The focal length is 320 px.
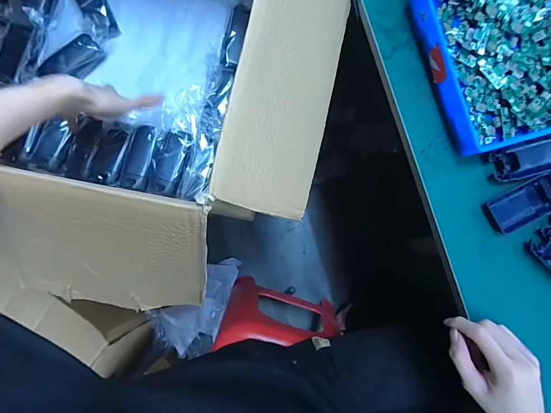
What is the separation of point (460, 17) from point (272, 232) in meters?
0.875

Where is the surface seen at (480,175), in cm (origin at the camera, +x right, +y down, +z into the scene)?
(25.7, -3.8, 39.0)

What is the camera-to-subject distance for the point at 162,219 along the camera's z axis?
0.278 meters

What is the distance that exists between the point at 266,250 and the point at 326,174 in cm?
36.2

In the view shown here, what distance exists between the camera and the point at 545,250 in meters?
0.367

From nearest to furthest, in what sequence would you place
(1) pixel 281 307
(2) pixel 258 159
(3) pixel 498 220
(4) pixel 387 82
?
(2) pixel 258 159 < (3) pixel 498 220 < (4) pixel 387 82 < (1) pixel 281 307

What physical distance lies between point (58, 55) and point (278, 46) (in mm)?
413

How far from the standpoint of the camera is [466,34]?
387 millimetres

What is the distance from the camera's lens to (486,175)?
1.268ft

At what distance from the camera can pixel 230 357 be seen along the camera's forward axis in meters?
0.518

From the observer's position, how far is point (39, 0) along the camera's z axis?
0.512 metres

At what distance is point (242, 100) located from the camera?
0.284 metres

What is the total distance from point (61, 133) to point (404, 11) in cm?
53.2

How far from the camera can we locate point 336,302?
42.67 inches

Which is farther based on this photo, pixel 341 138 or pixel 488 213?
pixel 341 138

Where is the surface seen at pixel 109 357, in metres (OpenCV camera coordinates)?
(-0.356, 0.325, 0.691)

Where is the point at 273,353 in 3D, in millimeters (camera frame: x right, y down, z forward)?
(-3, 260, 559)

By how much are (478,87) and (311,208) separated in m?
0.811

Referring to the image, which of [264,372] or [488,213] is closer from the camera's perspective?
[488,213]

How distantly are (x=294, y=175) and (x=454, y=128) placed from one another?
8.23 inches

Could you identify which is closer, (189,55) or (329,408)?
(329,408)

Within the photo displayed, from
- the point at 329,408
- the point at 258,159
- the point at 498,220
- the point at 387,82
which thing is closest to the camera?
the point at 258,159

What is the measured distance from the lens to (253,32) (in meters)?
0.285
